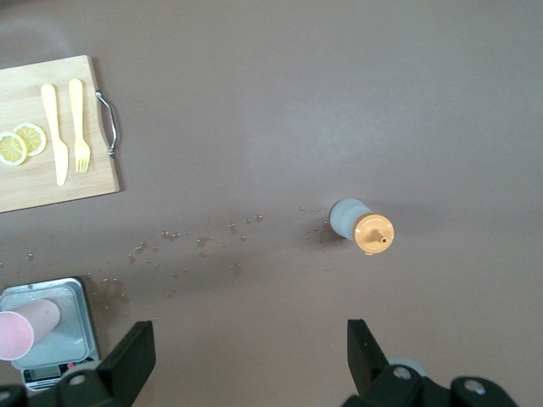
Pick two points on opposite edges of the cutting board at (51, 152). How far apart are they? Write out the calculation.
Physical size ≈ 23.9 cm
Endpoints: (35, 64), (60, 201)
Size in the image = sqrt((60 - 35)^2 + (201 - 64)^2) = 139 px
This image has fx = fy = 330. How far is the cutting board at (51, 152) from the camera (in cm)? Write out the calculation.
Depth = focal length * physical size / size in the image = 330 * 23.9 / 139 = 56.7 cm
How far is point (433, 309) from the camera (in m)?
0.612
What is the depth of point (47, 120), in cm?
56.8
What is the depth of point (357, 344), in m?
0.130
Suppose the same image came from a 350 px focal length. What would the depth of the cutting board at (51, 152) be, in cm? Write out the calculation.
Depth = focal length * physical size / size in the image = 350 * 23.9 / 139 = 60.2 cm
